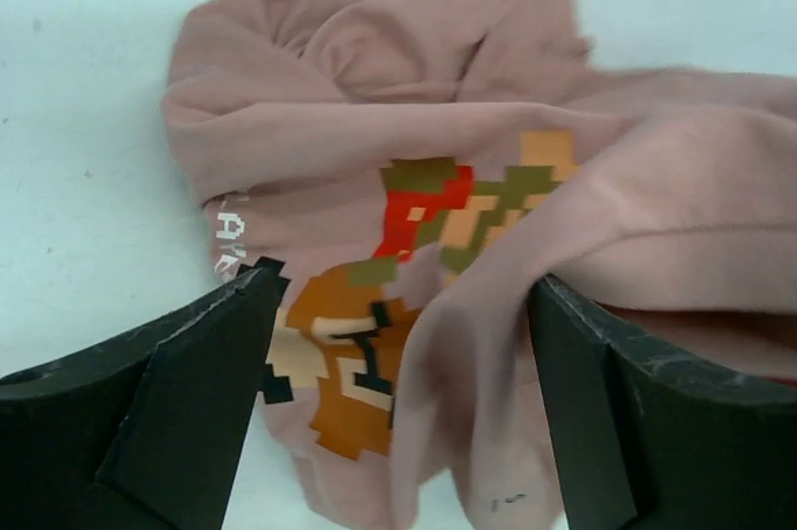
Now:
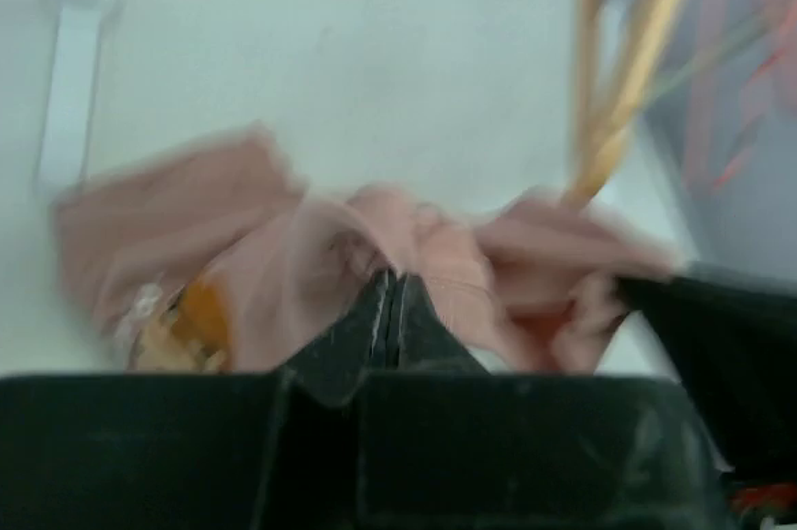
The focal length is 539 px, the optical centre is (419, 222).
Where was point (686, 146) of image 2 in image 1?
out of view
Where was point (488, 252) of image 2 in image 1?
moved
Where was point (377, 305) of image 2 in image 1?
on the gripper
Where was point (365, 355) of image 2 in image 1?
on the gripper
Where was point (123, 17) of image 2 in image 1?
out of view
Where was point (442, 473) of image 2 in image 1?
on the gripper
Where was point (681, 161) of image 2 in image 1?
out of view
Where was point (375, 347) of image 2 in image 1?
on the gripper
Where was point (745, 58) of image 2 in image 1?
out of view
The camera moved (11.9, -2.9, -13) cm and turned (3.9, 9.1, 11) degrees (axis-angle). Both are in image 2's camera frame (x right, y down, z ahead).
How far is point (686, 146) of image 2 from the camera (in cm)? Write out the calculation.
In image 1: out of view, so can't triangulate
Depth by eye ≈ 65.0 cm
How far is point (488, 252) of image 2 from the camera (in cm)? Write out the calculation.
In image 1: it moved, so can't triangulate
Depth by eye ≈ 21.9 cm
